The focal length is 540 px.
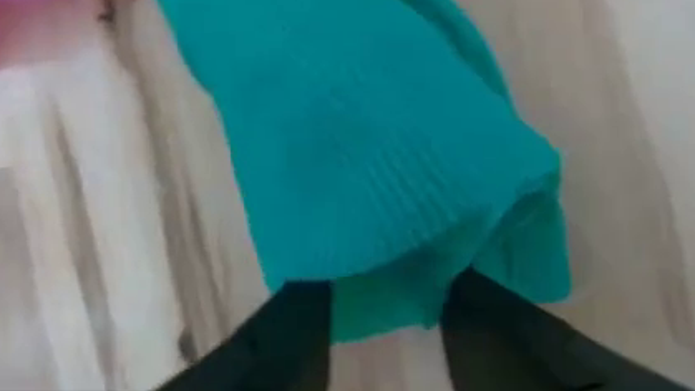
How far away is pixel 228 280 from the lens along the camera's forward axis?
0.501ft

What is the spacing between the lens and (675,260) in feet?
0.37

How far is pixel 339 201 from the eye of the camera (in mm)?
101

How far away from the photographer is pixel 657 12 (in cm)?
11.3

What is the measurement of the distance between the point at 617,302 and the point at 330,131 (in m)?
0.07

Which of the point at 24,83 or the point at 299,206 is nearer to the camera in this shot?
the point at 299,206

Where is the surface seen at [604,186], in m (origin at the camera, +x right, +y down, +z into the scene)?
(0.055, -0.002, 0.116)

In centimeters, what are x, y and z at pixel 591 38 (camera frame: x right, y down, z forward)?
(5.3, -3.4, 11.7)

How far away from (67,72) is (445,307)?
0.451 ft

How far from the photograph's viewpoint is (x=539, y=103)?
0.12 meters

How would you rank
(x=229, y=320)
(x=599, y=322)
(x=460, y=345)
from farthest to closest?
(x=229, y=320) > (x=599, y=322) > (x=460, y=345)

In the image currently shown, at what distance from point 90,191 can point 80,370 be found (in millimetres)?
57

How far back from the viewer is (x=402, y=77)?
0.336 feet

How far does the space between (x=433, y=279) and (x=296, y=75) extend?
0.158ft

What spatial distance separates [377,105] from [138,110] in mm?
90

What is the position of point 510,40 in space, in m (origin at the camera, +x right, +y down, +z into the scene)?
(0.037, -0.035, 0.122)

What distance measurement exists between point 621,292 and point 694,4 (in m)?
0.06

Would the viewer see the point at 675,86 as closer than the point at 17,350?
Yes

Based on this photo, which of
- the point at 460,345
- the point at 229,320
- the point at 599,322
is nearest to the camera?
the point at 460,345

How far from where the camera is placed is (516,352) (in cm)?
7.1

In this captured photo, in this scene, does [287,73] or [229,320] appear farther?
[229,320]

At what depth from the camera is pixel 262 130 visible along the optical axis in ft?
0.37

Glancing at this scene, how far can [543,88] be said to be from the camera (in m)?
0.12
